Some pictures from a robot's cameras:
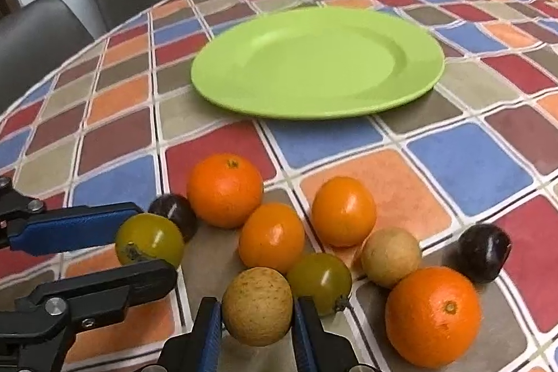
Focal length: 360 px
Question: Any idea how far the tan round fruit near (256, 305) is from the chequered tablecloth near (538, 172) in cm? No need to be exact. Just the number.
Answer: 21

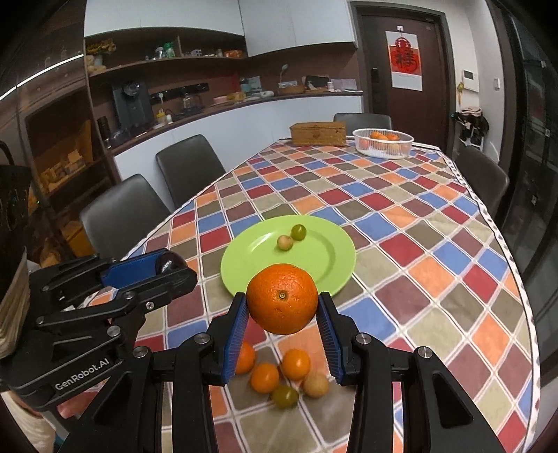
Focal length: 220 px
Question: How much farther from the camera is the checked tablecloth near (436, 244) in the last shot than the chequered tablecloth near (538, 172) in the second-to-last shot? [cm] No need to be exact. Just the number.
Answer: 16

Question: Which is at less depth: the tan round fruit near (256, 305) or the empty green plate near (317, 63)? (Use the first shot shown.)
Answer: tan round fruit

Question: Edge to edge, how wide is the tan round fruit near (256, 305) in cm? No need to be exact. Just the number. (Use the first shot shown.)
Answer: 2

